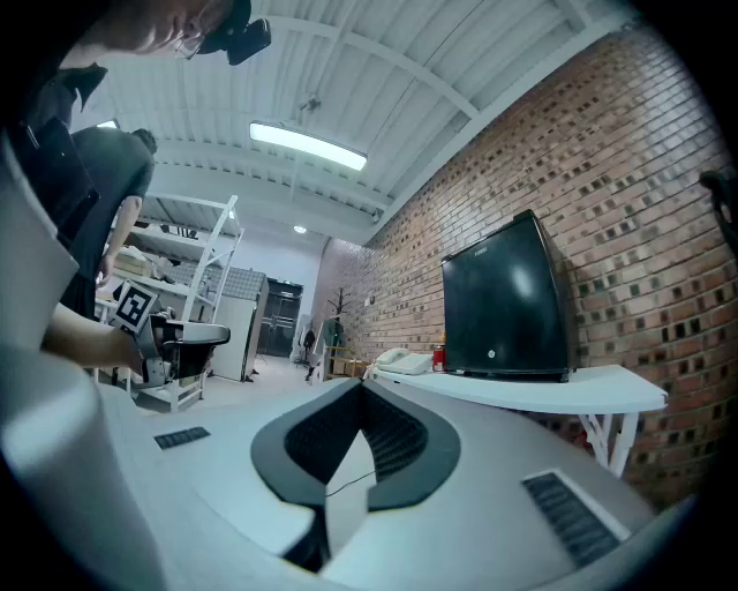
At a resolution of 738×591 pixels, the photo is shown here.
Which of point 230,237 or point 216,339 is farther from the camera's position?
point 230,237

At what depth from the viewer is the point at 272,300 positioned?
5.746 m

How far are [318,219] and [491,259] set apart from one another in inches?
94.64

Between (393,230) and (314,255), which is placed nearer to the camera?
(393,230)

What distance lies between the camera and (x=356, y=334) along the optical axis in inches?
92.98

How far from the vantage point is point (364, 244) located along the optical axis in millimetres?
2832

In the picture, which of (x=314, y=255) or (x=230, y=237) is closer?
(x=230, y=237)

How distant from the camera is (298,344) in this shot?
18.484 ft

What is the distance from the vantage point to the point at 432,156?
1574 millimetres

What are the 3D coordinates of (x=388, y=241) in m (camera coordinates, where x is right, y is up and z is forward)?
(0.232, 0.661, 2.116)

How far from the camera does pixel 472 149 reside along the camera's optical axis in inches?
41.79

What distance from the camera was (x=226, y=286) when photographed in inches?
92.74

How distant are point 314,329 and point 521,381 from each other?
5137mm

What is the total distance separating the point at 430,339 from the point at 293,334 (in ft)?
19.259

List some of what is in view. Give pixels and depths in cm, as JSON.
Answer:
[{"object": "telephone", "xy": [404, 361], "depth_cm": 65.6}]

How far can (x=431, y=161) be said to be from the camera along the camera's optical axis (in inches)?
60.75

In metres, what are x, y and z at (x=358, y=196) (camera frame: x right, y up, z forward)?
(-0.154, 1.323, 2.169)

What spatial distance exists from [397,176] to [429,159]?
0.491 meters
